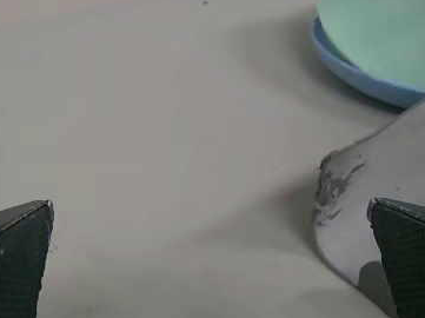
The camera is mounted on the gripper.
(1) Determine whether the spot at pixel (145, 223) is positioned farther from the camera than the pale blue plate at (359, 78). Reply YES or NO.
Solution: NO
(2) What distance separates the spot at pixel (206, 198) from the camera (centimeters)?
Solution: Looks like 25.4 centimeters.
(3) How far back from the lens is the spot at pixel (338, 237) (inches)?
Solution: It's 9.1 inches away.
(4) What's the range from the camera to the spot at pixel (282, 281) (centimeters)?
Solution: Somewhere near 21.0 centimeters.
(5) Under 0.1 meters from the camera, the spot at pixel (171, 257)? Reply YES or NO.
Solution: NO
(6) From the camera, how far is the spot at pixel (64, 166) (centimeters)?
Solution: About 27.7 centimeters from the camera.
